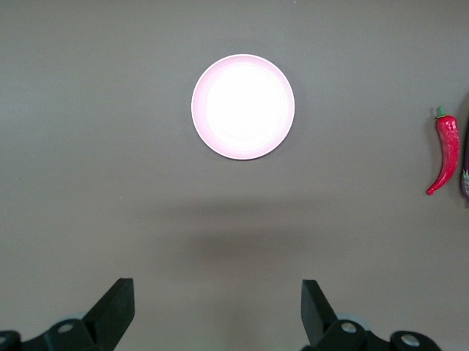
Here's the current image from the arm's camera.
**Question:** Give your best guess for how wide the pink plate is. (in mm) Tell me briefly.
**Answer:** The pink plate: about 195 millimeters.

